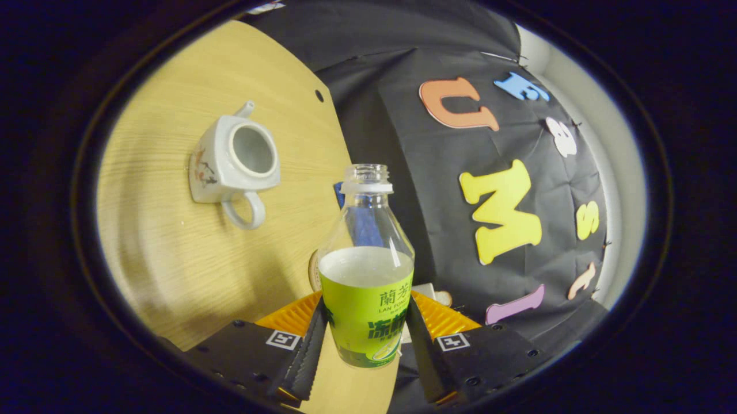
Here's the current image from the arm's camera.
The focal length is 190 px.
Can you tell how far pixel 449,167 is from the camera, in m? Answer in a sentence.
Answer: Pixel 449,167 lies at roughly 0.582 metres from the camera.
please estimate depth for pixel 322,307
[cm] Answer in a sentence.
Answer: Pixel 322,307 sits 10.6 centimetres from the camera.
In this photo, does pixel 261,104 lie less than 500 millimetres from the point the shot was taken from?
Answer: Yes
